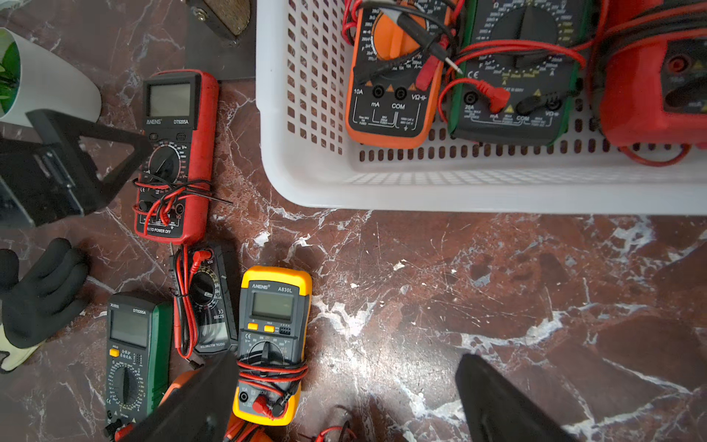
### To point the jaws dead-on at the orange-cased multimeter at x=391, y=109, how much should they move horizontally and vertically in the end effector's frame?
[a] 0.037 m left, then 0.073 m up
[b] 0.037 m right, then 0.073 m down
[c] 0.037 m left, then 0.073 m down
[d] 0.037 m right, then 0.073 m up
d

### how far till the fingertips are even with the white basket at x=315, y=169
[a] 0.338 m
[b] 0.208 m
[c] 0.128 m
c

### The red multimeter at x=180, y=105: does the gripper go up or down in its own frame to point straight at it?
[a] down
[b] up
b

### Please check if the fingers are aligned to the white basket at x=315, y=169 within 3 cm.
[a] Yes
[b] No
b

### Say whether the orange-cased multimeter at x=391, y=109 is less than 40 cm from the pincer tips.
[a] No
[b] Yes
b

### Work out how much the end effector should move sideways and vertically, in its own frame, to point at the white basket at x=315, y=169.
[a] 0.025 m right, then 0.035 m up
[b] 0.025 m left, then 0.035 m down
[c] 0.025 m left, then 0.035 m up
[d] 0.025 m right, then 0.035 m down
c

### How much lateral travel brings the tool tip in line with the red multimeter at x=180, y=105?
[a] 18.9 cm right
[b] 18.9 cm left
b

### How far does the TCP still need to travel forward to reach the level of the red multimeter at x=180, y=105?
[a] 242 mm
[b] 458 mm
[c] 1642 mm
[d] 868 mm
a

